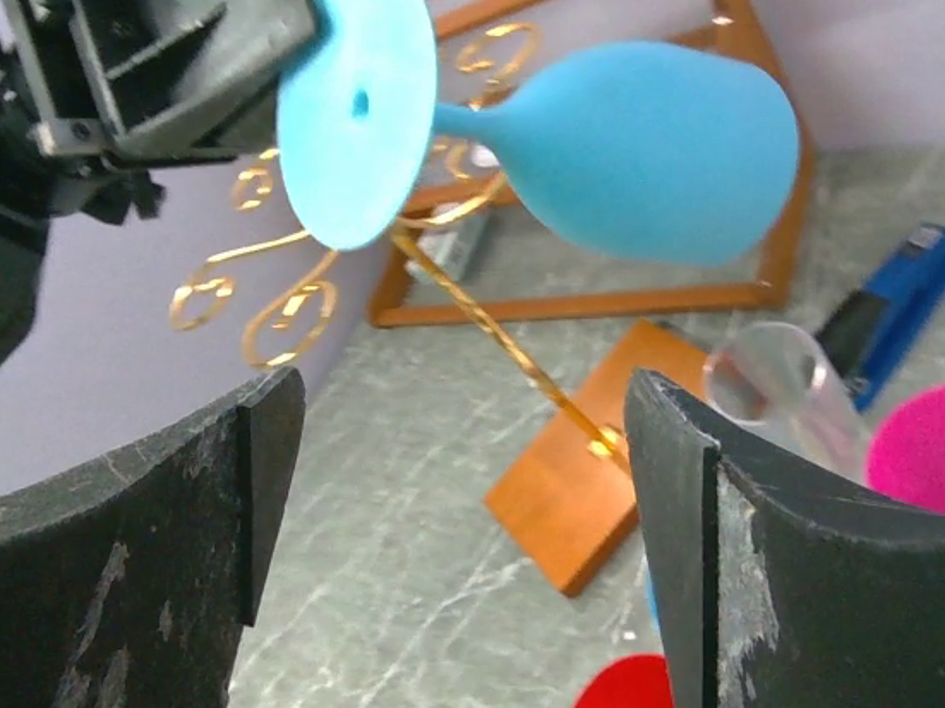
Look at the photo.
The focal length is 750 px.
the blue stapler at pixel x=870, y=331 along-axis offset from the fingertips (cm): 21.3
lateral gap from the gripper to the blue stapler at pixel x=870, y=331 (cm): right: 25.4
